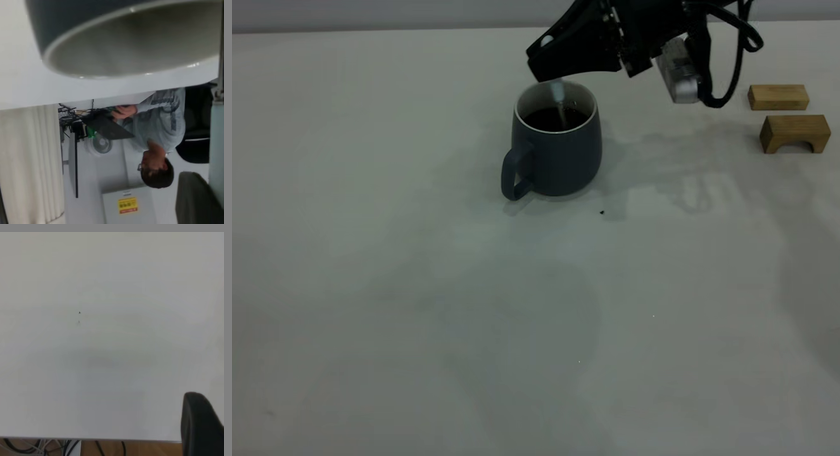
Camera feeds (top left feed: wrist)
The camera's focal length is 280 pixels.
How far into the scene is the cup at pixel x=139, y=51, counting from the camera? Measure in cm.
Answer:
Maybe 13.9 cm.
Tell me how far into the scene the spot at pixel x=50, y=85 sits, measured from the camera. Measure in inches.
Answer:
It's roughly 20.7 in from the lens.
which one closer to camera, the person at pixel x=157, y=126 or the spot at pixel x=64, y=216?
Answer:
The spot at pixel x=64, y=216, it seems.
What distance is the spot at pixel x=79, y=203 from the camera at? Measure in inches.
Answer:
117.0 in from the camera.
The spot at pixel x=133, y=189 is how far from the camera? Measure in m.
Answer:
It's 2.990 m away.
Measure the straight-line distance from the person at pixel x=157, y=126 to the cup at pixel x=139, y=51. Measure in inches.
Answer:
I get 70.6 in.
